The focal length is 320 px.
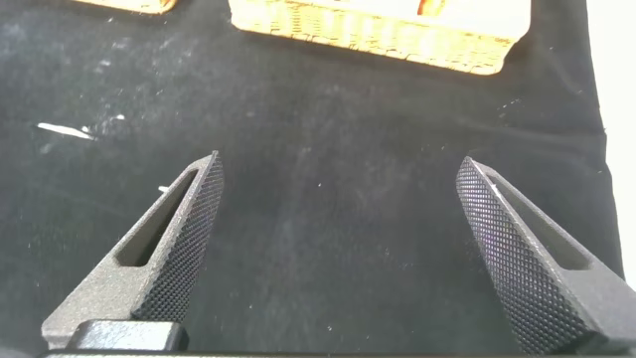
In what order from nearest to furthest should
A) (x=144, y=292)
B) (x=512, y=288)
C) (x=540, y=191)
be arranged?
(x=144, y=292)
(x=512, y=288)
(x=540, y=191)

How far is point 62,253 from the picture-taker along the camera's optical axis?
350mm

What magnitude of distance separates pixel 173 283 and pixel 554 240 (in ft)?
0.356

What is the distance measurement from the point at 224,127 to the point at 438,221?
28.2cm

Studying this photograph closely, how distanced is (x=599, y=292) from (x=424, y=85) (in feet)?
1.296

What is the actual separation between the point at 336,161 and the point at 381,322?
182 millimetres

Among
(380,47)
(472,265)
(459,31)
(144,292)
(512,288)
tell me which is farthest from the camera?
(380,47)

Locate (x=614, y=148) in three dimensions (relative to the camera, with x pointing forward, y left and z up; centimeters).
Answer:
(38.4, -35.9, 4.0)

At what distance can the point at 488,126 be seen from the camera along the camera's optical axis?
40.1 cm

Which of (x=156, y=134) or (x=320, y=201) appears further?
(x=156, y=134)

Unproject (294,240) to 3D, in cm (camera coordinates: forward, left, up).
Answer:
(35.1, 2.3, -6.3)

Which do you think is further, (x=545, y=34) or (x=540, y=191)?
(x=545, y=34)

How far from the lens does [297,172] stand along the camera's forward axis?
0.384 metres

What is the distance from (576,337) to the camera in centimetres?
7.2

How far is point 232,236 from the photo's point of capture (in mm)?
355

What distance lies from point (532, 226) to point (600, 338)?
0.037m

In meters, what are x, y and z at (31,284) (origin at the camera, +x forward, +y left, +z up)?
(0.337, 0.300, -0.108)

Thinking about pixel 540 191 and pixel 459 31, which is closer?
pixel 540 191

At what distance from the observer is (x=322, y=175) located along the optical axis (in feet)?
1.249

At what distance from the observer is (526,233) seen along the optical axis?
0.092 meters

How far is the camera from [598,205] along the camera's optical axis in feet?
1.168

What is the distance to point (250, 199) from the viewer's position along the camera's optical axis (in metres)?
0.372

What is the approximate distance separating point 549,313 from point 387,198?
28.7 cm
